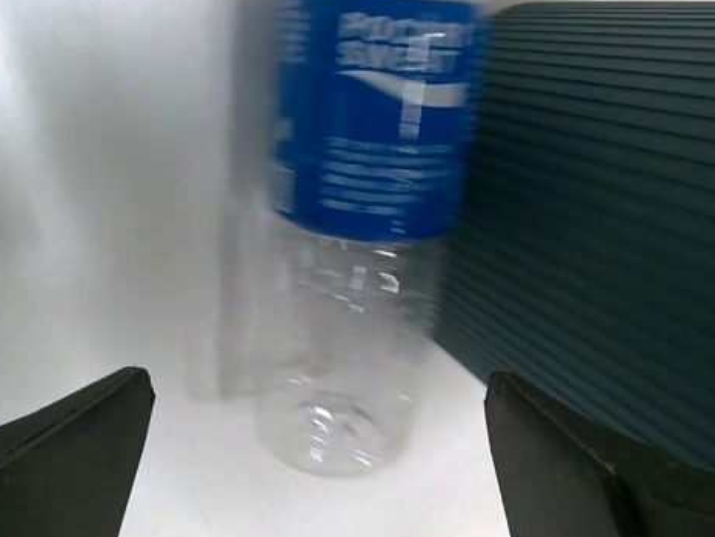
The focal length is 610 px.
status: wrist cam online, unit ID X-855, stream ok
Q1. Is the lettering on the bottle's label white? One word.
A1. Yes

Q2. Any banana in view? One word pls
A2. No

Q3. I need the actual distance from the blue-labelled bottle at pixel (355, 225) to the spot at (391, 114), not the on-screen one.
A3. 31 mm

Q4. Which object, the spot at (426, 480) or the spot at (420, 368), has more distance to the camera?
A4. The spot at (426, 480)

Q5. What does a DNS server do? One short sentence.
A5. It translates domain names into IP addresses.

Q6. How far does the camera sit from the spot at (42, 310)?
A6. 185 mm

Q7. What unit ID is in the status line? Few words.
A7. Unit ID X-855

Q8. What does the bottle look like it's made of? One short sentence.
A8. It looks like clear plastic.

